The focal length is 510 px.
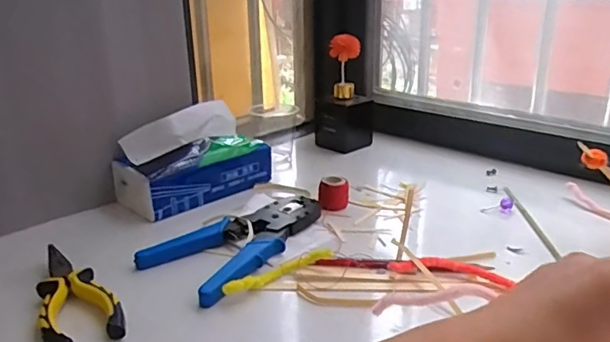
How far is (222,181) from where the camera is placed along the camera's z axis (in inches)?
24.76

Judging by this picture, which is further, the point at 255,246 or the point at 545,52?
the point at 545,52

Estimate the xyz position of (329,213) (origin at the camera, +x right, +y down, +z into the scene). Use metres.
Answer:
(0.027, 0.048, 0.577)

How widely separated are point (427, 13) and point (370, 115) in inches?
9.84

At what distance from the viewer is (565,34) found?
777 mm

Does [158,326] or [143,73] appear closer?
[158,326]

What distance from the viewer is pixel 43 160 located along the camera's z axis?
0.548 m

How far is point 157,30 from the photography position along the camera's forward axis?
60.6 cm

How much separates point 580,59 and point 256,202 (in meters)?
0.546

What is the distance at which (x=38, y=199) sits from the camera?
1.831 ft

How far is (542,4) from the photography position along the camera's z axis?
0.789m

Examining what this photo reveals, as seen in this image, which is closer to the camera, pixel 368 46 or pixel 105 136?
pixel 105 136

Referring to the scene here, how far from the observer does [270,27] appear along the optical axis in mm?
1152

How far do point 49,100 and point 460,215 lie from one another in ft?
1.528

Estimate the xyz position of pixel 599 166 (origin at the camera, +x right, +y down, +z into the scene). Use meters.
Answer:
(0.270, -0.004, 0.471)

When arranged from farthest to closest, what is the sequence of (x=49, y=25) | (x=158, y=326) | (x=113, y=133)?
(x=113, y=133) > (x=49, y=25) > (x=158, y=326)

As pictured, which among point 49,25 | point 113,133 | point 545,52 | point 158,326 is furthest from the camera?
point 545,52

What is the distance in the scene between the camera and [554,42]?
79.2 cm

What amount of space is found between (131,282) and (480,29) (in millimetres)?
702

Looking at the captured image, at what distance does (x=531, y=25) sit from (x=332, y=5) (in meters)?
0.320

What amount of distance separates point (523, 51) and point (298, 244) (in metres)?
0.543

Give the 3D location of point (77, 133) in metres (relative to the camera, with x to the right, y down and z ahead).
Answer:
(-0.250, -0.042, 0.564)

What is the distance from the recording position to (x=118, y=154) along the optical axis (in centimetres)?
60.6
